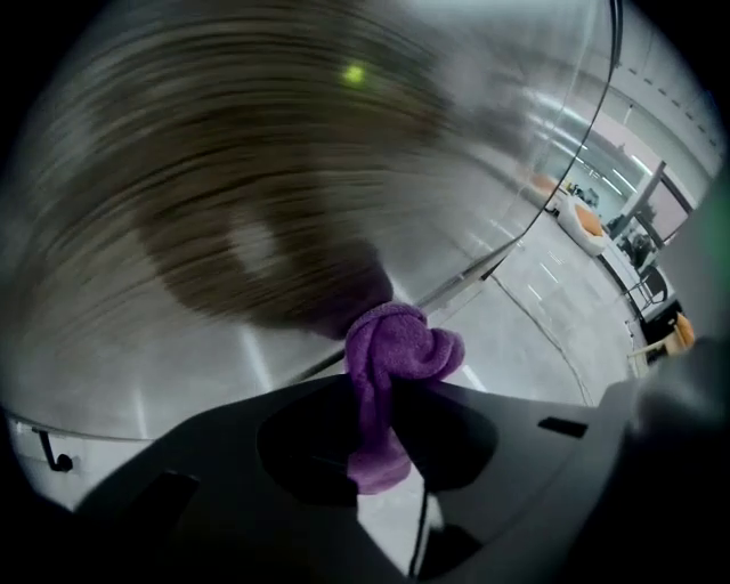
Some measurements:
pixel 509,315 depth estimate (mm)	489
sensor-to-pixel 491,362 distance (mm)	396
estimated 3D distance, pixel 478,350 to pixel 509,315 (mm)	214
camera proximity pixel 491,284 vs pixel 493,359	pixel 493,359
